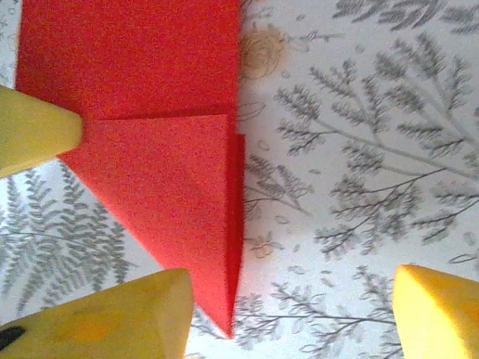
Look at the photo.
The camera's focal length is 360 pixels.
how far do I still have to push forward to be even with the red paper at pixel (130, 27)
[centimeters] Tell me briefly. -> Close to 12.1 cm.
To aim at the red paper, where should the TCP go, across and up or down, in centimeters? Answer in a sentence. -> Slide 8.0 cm left and 5.0 cm up.
